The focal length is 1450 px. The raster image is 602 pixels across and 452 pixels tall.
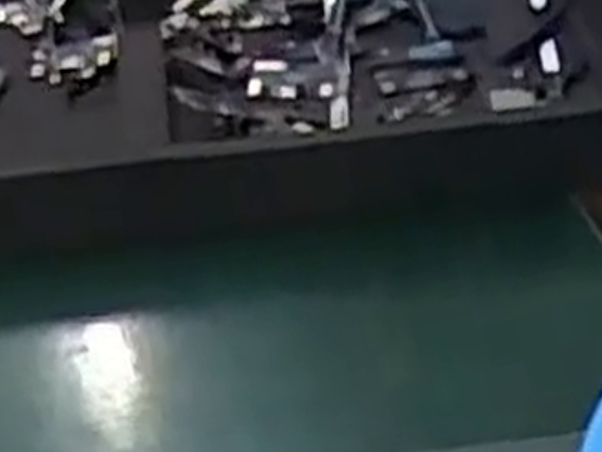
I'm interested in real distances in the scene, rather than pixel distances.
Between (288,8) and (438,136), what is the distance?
0.170 metres

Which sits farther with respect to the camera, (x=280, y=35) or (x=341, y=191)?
(x=280, y=35)

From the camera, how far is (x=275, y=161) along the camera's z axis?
0.536 meters

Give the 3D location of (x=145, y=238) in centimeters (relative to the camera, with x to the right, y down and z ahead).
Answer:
(-5.8, 0.5, 53.5)

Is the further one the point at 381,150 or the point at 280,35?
the point at 280,35

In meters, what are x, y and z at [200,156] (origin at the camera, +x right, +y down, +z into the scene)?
(-0.037, -0.026, 0.539)

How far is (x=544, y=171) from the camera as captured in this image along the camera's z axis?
0.541 meters

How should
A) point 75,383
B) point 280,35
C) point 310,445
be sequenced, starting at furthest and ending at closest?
point 280,35 > point 75,383 > point 310,445

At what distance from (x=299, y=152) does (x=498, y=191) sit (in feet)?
0.244

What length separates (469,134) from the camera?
53.6 cm

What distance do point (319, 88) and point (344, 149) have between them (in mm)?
83

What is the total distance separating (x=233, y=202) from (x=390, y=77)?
0.384ft

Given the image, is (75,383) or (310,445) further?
(75,383)

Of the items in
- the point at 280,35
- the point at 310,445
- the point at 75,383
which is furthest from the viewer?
the point at 280,35

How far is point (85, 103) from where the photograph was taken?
62.5 centimetres

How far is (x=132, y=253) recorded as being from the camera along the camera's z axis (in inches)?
21.03

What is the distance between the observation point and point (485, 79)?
605 mm

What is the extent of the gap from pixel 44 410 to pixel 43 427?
11 millimetres

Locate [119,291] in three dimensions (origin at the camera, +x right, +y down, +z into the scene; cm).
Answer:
(-6.7, 2.4, 53.6)

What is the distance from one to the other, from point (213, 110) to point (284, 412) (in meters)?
0.162

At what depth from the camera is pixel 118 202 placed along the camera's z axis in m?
0.535

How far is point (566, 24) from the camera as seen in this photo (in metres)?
0.637

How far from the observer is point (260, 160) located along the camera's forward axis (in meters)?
0.538
